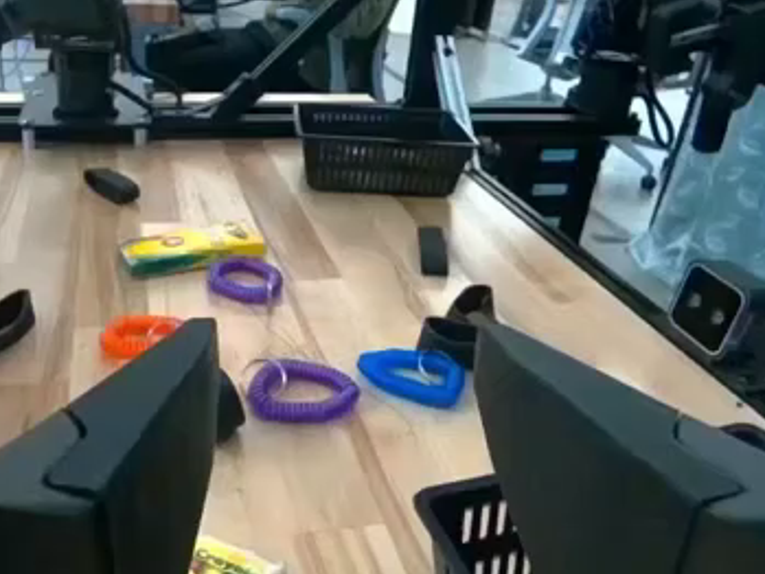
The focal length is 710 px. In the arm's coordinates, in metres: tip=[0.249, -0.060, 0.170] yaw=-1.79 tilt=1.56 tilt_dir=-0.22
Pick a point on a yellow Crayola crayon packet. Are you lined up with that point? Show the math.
Yellow Crayola crayon packet: pixel (176, 250)
Going straight down, the gripper lands: below the picture
Error right in the picture ≈ -0.077 m
Error up in the picture ≈ 0.356 m
Picture right, in the arm's axes = (cos(yaw), sin(yaw)) = (cos(-1.79), sin(-1.79)) = (-0.217, -0.976)
Picture up, in the arm's axes = (-sin(yaw), cos(yaw)) = (0.976, -0.217)
Move = error right × picture right + error up × picture up = -0.077 × (-0.217, -0.976) + 0.356 × (0.976, -0.217) = (0.364, -0.002) m
New position = tip + move = (0.249, -0.060) + (0.364, -0.002) = (0.613, -0.062) m
Distance to move = √(0.364² + (-0.002)²) = 0.364 m
Lined up (within 0.02 m)? 0.364 ≥ 0.02, so no
